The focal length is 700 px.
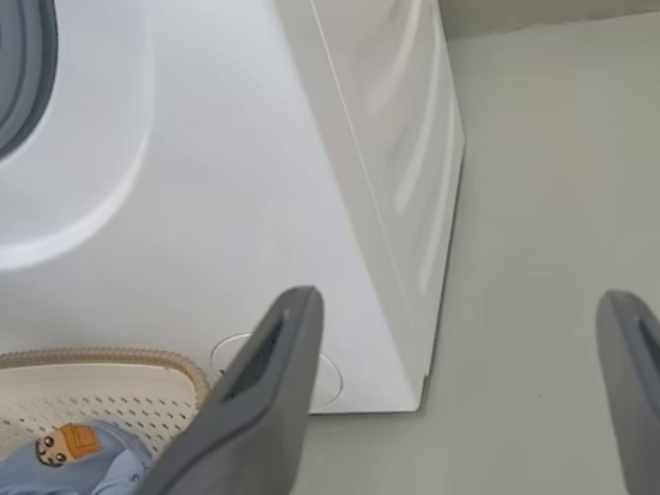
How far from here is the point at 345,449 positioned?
0.597 metres

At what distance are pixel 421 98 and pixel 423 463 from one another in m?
0.317

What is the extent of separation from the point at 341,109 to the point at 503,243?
0.336 m

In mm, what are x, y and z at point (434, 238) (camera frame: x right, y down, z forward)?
(98, -8, 657)

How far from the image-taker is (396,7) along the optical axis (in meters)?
0.566

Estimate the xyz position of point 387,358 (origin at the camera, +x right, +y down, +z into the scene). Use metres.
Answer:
(0.043, 0.082, 0.531)

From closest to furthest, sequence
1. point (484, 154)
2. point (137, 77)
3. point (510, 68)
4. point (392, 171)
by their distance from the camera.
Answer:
point (137, 77) → point (392, 171) → point (484, 154) → point (510, 68)

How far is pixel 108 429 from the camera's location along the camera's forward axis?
0.607 meters

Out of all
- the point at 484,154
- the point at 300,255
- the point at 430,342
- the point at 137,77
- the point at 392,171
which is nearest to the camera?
the point at 137,77

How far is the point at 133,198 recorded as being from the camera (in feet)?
1.544

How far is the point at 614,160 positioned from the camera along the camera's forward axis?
0.758 meters

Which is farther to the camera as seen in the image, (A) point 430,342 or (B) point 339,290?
(A) point 430,342

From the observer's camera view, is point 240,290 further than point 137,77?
Yes

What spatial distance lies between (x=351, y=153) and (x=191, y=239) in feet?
0.403

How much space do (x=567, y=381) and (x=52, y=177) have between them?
0.418 m

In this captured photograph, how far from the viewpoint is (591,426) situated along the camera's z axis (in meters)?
0.535

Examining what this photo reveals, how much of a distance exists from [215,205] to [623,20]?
2.612 feet

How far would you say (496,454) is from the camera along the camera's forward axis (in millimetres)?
545

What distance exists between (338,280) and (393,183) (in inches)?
3.87

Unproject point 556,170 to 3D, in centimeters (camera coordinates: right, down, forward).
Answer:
(25.6, -8.7, 77.3)

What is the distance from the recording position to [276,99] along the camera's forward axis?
1.287ft

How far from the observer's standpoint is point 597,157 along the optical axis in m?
0.772

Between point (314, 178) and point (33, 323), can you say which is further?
point (33, 323)
